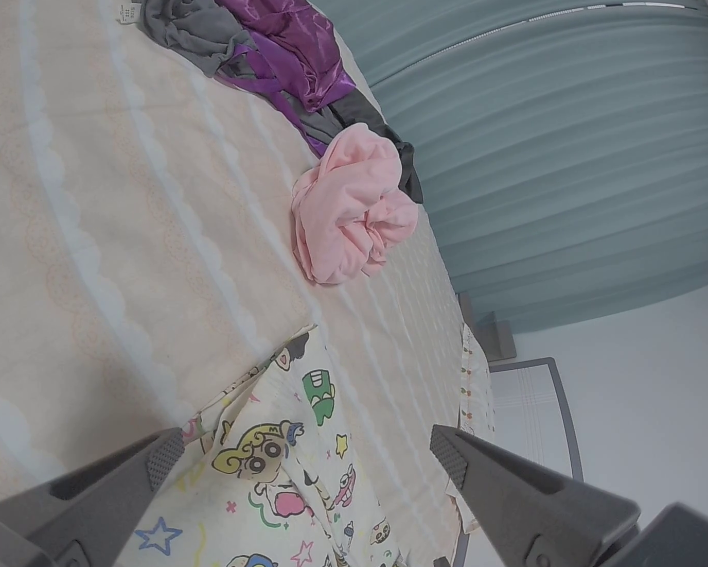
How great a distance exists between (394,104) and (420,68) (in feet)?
0.735

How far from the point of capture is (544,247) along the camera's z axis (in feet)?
4.448

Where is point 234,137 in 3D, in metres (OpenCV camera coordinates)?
(-0.112, -0.147, 0.229)

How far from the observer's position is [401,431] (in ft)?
1.278

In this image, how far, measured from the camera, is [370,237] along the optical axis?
0.308 metres

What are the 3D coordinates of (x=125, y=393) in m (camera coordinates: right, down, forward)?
(-0.117, 0.057, 0.100)

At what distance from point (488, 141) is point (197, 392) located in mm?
1529

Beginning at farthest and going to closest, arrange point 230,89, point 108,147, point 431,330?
point 431,330 → point 230,89 → point 108,147

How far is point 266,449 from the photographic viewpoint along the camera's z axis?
0.129 meters

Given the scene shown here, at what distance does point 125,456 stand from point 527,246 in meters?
1.710

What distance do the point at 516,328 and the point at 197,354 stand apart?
1896 millimetres

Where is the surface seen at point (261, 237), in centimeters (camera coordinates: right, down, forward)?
(-8.1, -4.2, 22.7)

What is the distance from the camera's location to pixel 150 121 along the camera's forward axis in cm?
14.9

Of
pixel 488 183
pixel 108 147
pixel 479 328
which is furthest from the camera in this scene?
pixel 479 328

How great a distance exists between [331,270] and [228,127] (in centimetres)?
17.6

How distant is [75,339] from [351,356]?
26.7cm

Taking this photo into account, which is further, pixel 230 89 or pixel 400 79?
pixel 400 79

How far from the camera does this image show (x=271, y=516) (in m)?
0.135

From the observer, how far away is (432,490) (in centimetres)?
47.6

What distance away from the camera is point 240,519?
0.117 m

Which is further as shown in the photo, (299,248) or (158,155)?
(299,248)

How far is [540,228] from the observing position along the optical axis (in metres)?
1.317

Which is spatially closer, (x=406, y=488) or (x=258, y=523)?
(x=258, y=523)
